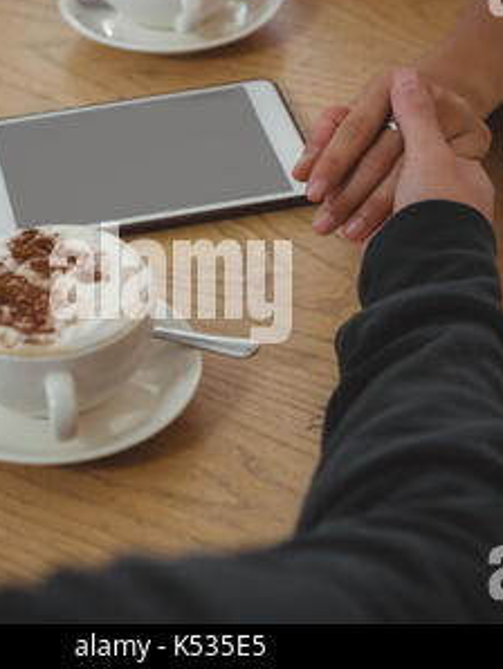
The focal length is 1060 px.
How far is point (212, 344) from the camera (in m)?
0.717
